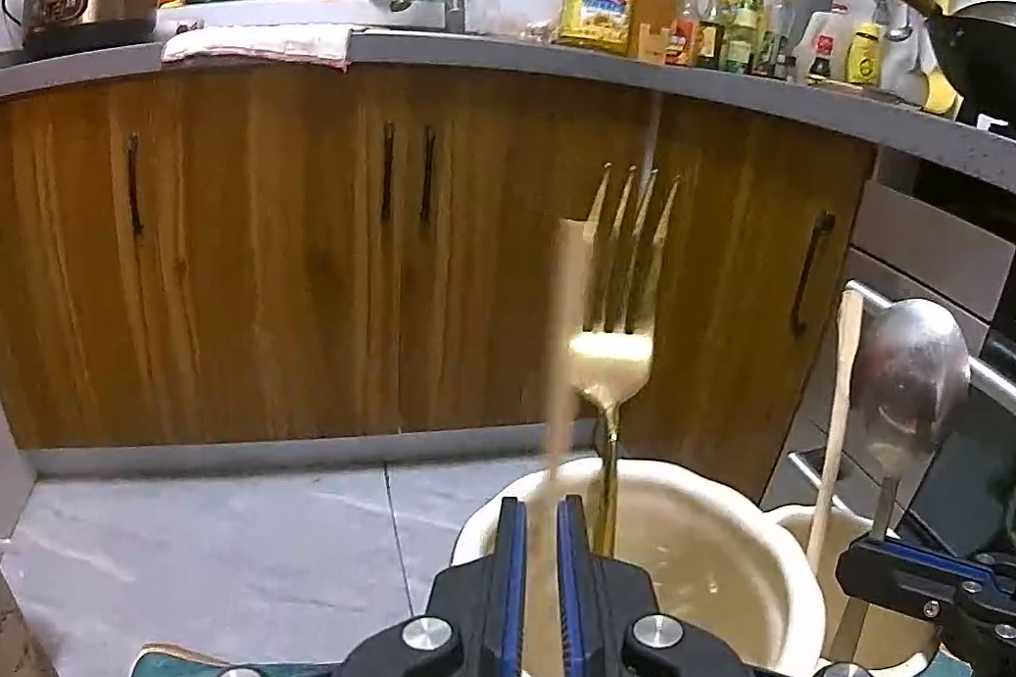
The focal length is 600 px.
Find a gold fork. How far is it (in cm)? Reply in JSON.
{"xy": [611, 350], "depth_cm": 16.1}
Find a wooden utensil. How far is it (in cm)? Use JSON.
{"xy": [850, 314], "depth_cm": 20.2}
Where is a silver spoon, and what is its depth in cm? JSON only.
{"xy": [911, 367], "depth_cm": 17.3}
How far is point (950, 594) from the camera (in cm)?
13.9
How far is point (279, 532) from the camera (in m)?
0.96
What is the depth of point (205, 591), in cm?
81.8
